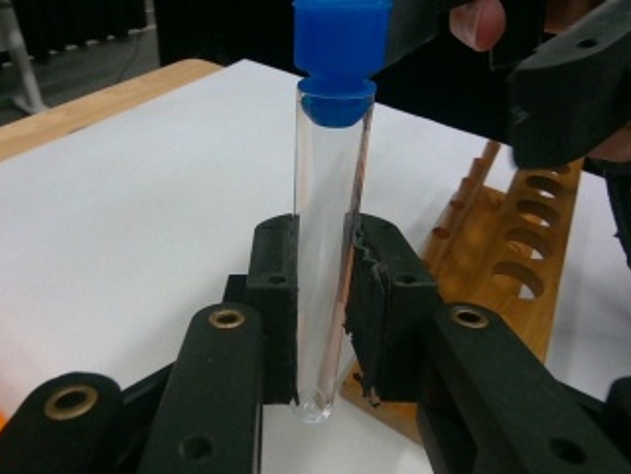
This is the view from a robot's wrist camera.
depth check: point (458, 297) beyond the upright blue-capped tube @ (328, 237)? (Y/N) Y.
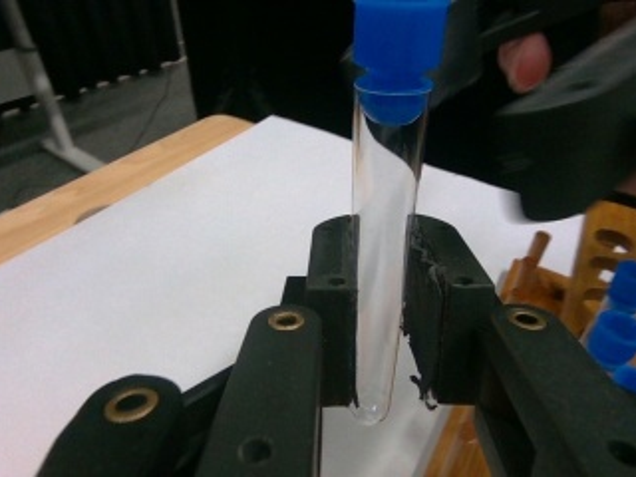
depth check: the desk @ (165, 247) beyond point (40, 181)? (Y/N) N.
